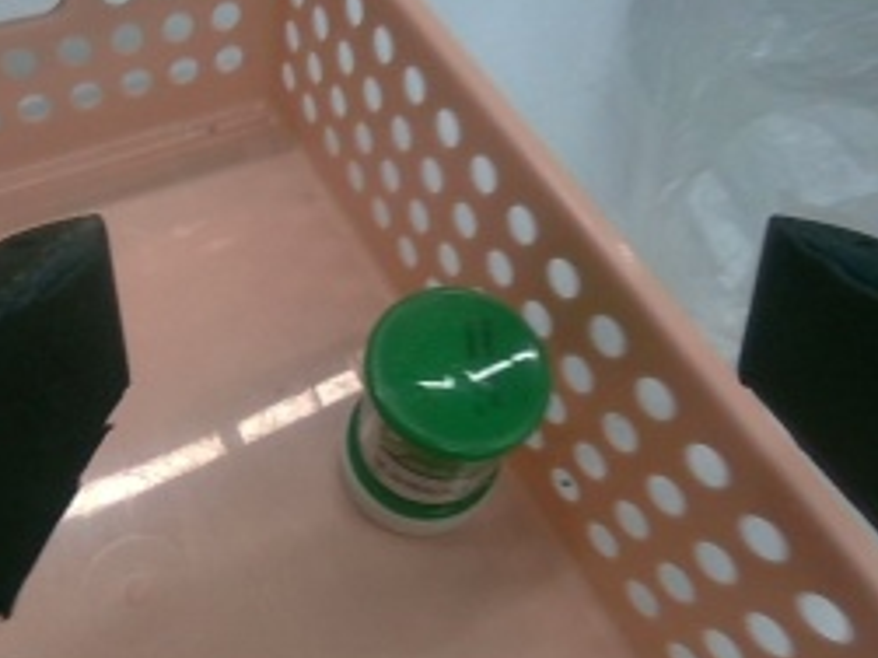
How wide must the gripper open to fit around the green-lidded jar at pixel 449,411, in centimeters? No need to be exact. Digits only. 3
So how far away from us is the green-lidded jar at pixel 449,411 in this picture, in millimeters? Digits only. 151
